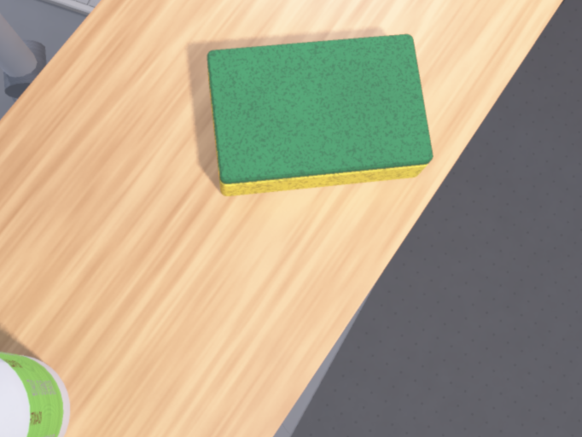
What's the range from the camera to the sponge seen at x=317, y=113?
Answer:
35.2 cm.
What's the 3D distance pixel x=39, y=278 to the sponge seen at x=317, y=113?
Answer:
15.0 cm.
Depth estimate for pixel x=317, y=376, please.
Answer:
98.8 cm.
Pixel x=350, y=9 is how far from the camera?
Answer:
39.7 cm.
